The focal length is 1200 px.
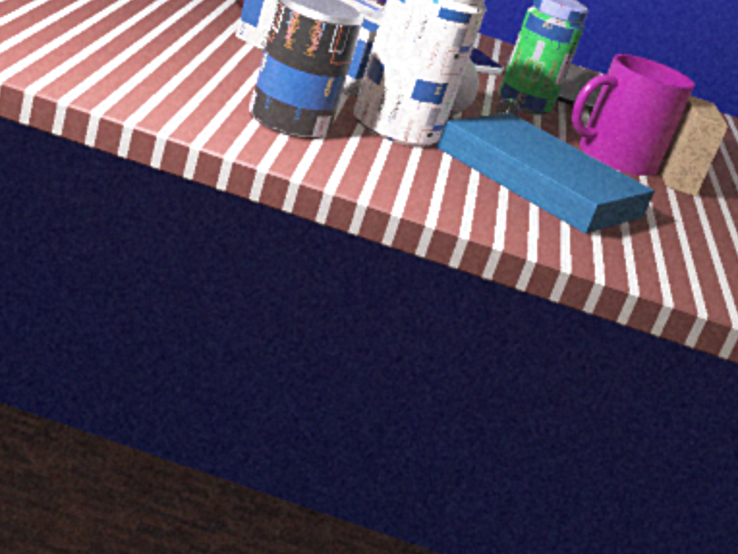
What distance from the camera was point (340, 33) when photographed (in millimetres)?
984

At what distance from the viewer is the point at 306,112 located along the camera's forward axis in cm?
101.1

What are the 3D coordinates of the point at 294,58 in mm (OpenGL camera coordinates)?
(-62, 181, -990)

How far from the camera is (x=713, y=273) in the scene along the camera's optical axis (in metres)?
1.03

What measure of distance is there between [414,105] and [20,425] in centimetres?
120.4

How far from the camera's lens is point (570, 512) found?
197.9cm

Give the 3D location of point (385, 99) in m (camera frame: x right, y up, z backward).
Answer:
(0.015, 0.158, -1.068)

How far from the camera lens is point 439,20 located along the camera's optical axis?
1030mm

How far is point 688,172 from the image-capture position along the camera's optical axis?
1.20m

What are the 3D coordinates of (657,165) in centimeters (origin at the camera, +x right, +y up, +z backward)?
(29.2, 11.3, -122.2)

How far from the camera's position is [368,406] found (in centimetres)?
195.0

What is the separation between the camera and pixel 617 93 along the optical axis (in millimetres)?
1188

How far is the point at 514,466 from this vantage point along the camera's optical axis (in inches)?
77.07

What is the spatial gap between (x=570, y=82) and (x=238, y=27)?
0.44 m
